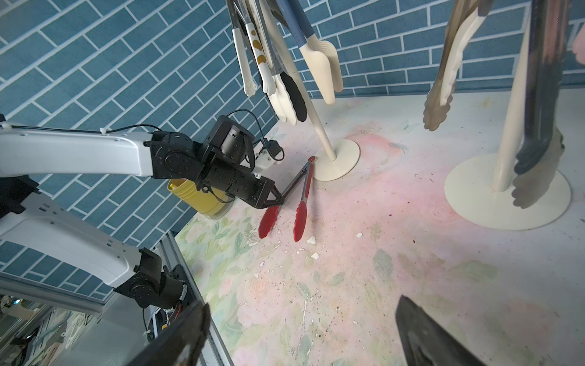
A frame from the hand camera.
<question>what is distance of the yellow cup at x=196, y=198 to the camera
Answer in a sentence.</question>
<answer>The camera is separated from the yellow cup at x=196, y=198 by 59.1 centimeters.</answer>
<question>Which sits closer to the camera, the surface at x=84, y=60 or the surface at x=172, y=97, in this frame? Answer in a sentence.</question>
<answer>Of the surface at x=84, y=60 and the surface at x=172, y=97, the lower depth value goes to the surface at x=84, y=60.</answer>
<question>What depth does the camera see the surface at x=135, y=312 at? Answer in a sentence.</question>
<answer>By my estimate, the surface at x=135, y=312 is 58.7 centimeters from the camera.</answer>
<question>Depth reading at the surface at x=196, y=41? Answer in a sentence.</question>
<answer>The camera's distance to the surface at x=196, y=41 comes out to 67.4 centimeters.</answer>
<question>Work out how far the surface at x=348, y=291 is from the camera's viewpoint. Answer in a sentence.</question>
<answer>The surface at x=348, y=291 has a depth from the camera of 34.8 centimeters.</answer>
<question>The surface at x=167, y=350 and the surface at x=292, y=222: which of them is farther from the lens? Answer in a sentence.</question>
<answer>Of the pair the surface at x=167, y=350 and the surface at x=292, y=222, the one farther out is the surface at x=292, y=222.</answer>
